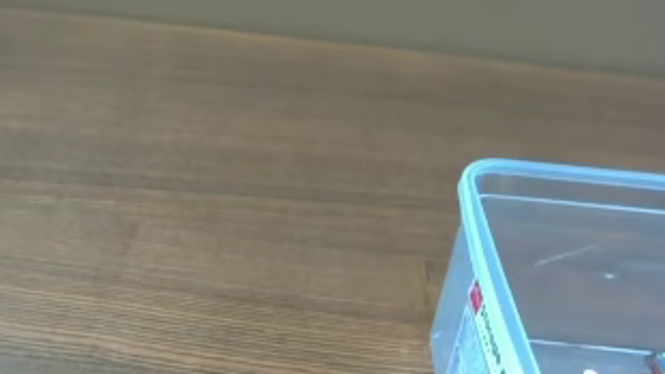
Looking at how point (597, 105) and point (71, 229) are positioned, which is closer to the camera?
point (71, 229)

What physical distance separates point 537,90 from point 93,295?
0.408m

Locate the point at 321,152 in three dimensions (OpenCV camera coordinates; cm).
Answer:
(-0.9, -2.3, 47.5)

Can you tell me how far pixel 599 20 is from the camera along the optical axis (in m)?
0.617

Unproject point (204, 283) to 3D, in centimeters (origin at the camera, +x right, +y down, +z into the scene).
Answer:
(-6.7, 5.0, 35.6)

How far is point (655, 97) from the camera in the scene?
2.035 feet

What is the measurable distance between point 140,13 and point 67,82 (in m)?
0.126

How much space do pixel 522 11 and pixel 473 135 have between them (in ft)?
0.486

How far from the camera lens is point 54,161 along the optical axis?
418mm

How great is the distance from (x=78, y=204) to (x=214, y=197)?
82 millimetres

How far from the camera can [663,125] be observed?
1.902 feet

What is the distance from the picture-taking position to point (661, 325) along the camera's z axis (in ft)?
1.226

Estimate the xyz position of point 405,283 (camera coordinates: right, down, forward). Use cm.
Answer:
(3.7, 5.2, 38.4)

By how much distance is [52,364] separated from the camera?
0.298m

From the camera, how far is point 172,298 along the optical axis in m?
0.344

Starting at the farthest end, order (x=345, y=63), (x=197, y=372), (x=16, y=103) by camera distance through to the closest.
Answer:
(x=345, y=63), (x=16, y=103), (x=197, y=372)

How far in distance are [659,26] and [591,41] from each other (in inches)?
2.02

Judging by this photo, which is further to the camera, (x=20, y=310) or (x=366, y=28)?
(x=366, y=28)

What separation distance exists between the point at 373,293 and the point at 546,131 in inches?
9.43

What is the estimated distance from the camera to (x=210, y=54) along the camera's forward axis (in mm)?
570

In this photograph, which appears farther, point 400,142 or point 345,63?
point 345,63

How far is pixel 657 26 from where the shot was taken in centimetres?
62.2

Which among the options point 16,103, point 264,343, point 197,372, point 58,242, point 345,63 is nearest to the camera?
point 197,372
